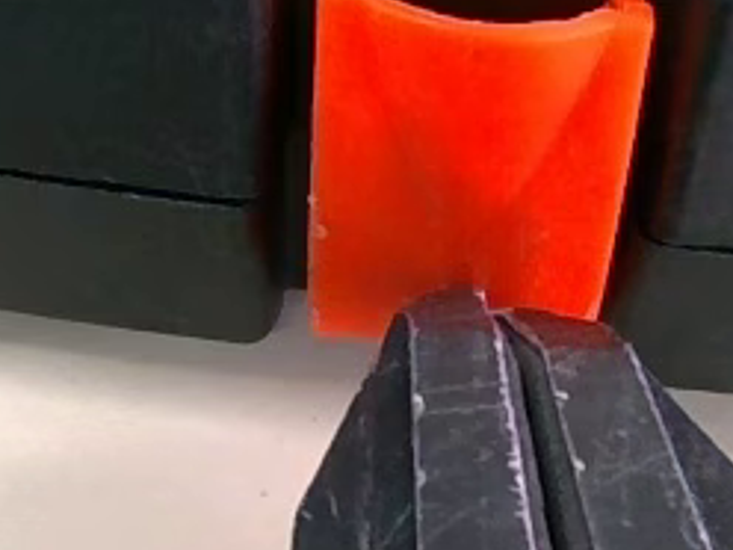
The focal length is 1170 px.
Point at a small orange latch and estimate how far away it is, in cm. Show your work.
Position in the image: (474, 143)
Edges: (314, 141), (626, 165)
Size in pixels = √((626 − 314)² + (165 − 141)²) = 313 px
True size ≈ 2.6 cm
Distance = focal length × true size / size in pixels = 1170 × 2.6 / 313 = 9.7 cm
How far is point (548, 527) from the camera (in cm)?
6.8
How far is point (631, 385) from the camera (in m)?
0.08
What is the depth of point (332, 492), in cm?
7.3
